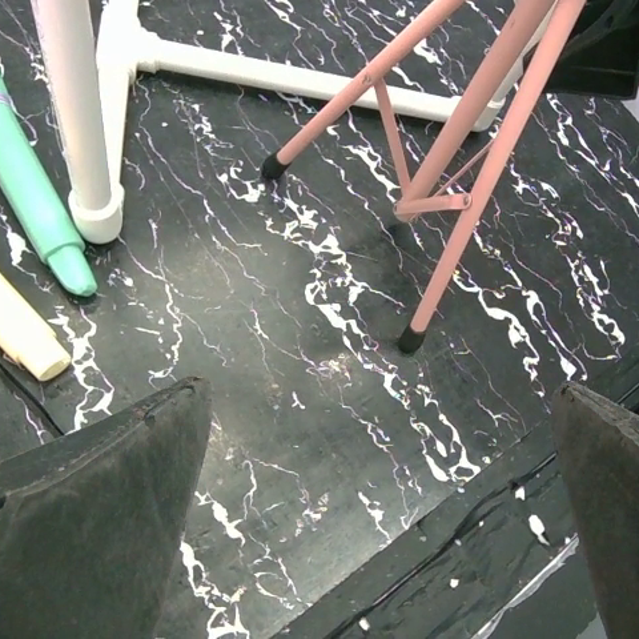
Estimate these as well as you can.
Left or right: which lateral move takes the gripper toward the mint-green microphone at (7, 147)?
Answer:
Left
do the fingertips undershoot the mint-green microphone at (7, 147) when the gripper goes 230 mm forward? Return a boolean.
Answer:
True
